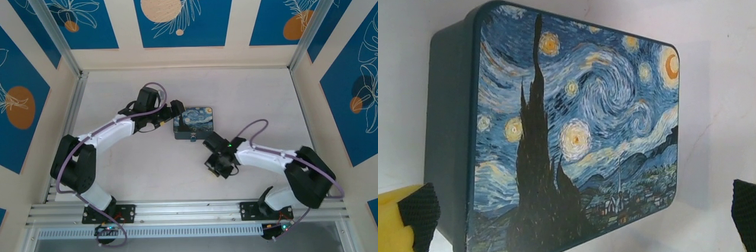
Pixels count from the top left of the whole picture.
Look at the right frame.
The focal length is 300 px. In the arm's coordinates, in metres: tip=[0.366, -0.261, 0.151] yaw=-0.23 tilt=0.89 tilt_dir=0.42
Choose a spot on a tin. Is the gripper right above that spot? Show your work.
Tin: at (570, 134)
Spot straight below the gripper: (494, 170)
Error right in the picture ≈ 0.045 m
Error up in the picture ≈ 0.013 m
Picture right, in the arm's axes = (cos(yaw), sin(yaw)) = (cos(-0.23), sin(-0.23)) = (0.974, -0.228)
Picture up, in the arm's axes = (-sin(yaw), cos(yaw)) = (0.228, 0.974)
Move = error right × picture right + error up × picture up = 0.045 × (0.974, -0.228) + 0.013 × (0.228, 0.974) = (0.047, 0.002) m
Goal = tip + move = (0.366, -0.261) + (0.047, 0.002) = (0.413, -0.259) m
Distance to move = √(0.047² + 0.002²) = 0.047 m
Lined up (within 0.02 m)? 0.047 ≥ 0.02, so no
